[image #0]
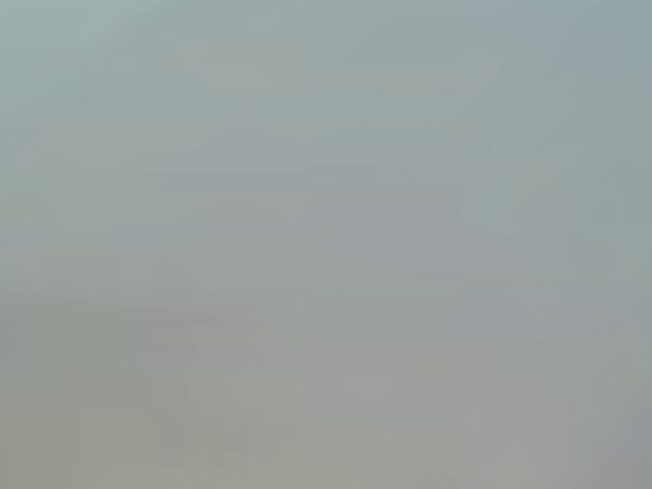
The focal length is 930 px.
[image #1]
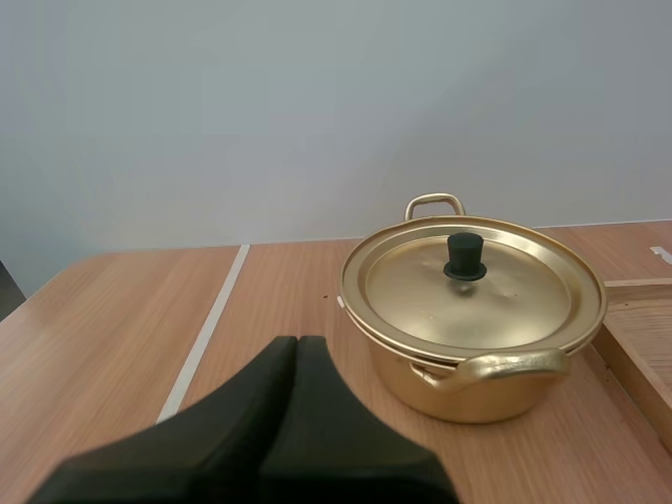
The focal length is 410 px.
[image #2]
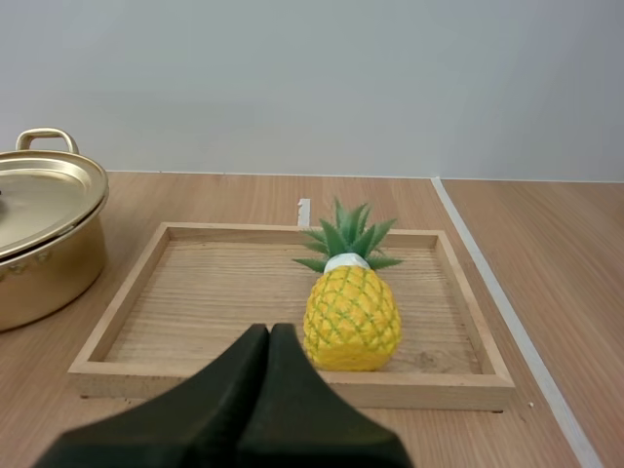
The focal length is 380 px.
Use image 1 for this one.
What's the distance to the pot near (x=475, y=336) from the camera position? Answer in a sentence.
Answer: Along the camera's viewing axis, the pot near (x=475, y=336) is 0.229 meters out.
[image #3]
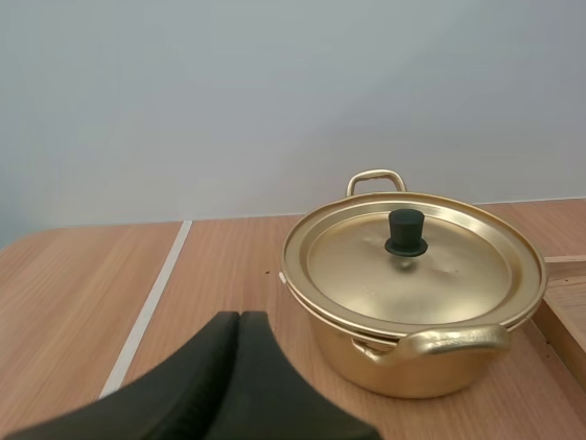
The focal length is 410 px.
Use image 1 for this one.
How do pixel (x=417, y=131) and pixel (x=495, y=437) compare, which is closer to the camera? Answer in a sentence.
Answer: When pixel (x=417, y=131) and pixel (x=495, y=437) are compared by distance to the camera, the closer is pixel (x=495, y=437).
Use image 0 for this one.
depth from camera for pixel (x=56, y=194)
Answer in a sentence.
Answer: The distance from the camera to pixel (x=56, y=194) is 0.442 meters.
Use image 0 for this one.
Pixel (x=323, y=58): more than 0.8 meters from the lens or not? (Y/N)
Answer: N.
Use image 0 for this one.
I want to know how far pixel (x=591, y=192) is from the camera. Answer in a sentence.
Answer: The distance from the camera to pixel (x=591, y=192) is 0.440 meters.
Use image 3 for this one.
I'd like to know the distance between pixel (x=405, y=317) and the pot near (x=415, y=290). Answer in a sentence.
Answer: The segment joining pixel (x=405, y=317) and the pot near (x=415, y=290) has a length of 0.022 meters.
